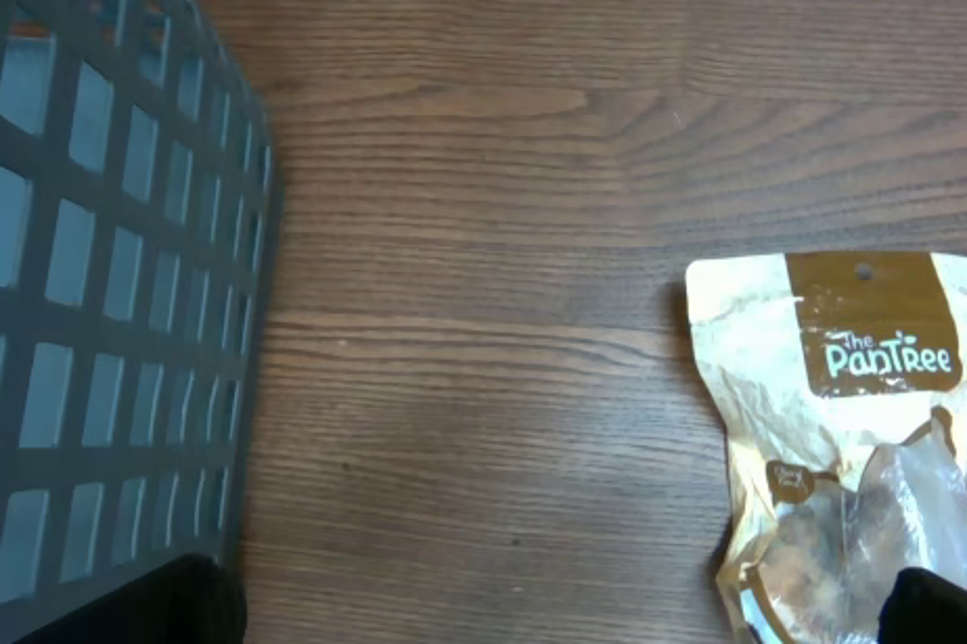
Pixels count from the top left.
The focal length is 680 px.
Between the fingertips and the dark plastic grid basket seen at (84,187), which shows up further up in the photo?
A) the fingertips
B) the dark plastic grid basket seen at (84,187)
B)
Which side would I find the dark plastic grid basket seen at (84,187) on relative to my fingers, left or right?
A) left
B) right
A)
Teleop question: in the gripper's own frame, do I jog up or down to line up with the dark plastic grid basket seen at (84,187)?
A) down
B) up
B)
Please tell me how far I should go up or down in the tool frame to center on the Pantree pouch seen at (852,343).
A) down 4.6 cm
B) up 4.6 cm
A)
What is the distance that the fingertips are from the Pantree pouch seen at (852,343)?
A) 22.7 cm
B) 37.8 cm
A)
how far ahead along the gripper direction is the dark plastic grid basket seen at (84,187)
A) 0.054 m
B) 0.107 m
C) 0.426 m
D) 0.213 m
B)
